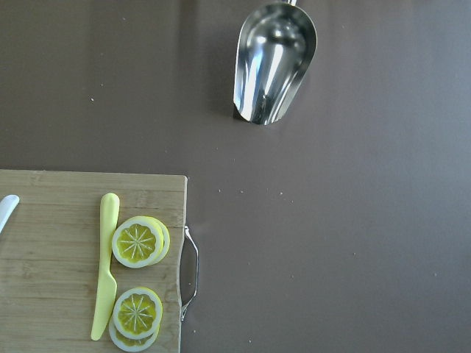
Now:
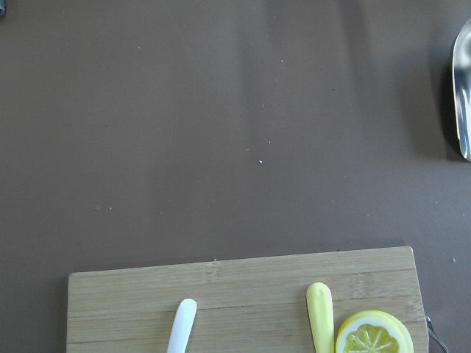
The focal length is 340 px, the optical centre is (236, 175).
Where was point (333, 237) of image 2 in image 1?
[136, 164]
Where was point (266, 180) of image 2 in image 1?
[93, 115]
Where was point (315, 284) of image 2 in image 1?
[108, 194]
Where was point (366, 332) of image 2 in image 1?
[135, 229]
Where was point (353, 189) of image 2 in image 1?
[159, 130]
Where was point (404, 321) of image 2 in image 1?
[168, 226]
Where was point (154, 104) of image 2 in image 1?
[12, 39]
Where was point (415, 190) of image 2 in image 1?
[204, 137]
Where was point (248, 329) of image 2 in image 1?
[56, 220]
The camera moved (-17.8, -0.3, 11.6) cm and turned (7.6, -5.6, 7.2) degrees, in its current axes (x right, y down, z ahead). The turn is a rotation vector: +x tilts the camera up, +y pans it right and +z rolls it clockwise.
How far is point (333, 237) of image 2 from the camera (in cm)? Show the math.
In image 1: (136, 164)
Lens distortion: small
Corrected for the turn = (136, 164) rotated by (-7.6, 5.6, -7.2) degrees = (173, 219)
Disparity in x = 173 - 333 = -160 px
Pixels from centre = 173 - 236 = -63 px
Depth = (focal length · move right - pixels from centre · move ahead) / disparity = (340 · (-17.8) - (-63) · 11.6) / (-160) = (-6052 - (-730.8)) / (-160) = -5321.2 / (-160) = 33.3 cm
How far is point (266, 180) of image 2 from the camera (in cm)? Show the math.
In image 1: (93, 115)
Lens distortion: small
Corrected for the turn = (93, 115) rotated by (-7.6, 5.6, -7.2) degrees = (129, 177)
Disparity in x = 129 - 266 = -137 px
Pixels from centre = 129 - 236 = -107 px
Depth = (focal length · move right - pixels from centre · move ahead) / disparity = (340 · (-17.8) - (-107) · 11.6) / (-137) = (-6052 - (-1241.2)) / (-137) = -4810.8 / (-137) = 35.1 cm
